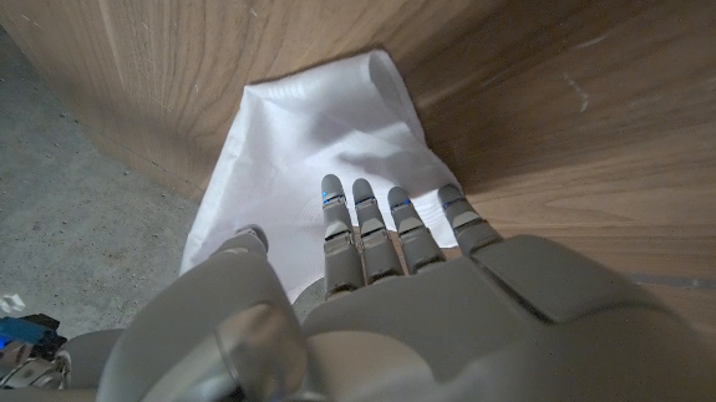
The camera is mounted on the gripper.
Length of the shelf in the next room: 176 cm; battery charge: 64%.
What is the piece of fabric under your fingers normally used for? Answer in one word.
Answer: Wiping
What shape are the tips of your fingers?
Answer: Rounded
Tell me the distance from the camera to the white cloth at (311, 127). Give it in centimeters. Digits only.
Answer: 15.4
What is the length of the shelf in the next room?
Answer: 176 cm
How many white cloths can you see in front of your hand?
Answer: There is one white cloth.
Estimate how far from the lens the spot at pixel (331, 218) is. Give it in centimeters. Digits only.
Answer: 13.0
